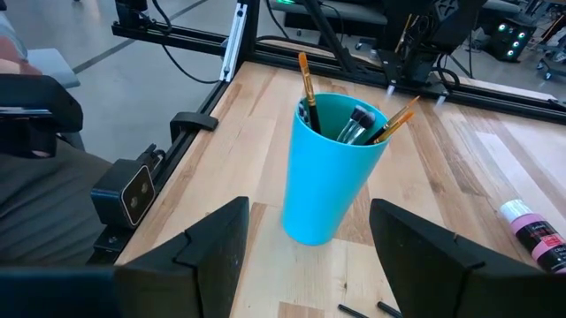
If this photo were converted to a disparity image with closer points shown lighter, which would be darker, the white cap seen at [514, 208] or the teal cup?
(a) the teal cup (b) the white cap
b
If the photo were rotated a quarter turn clockwise, would the white cap seen at [514, 208] end up nearer the top or bottom?
(a) top (b) bottom
b
Suppose the image is rotated so its right edge becomes the top edge. Would the teal cup be above or below the pink bottle seen at [541, 239]?
(a) above (b) below
b
If the pink bottle seen at [541, 239] slid sideways at a constant speed, which way, right or left, would get it out of the photo later?
(a) right (b) left
b
Suppose one were moved onto the camera's line of sight to the other, both keeping their distances. Which of the white cap seen at [514, 208] or the teal cup would be blocked?
(a) the white cap (b) the teal cup
a
To get farther from the white cap seen at [514, 208], which way should the gripper slide sideways in the camera's view, left or right?
(a) left (b) right
a
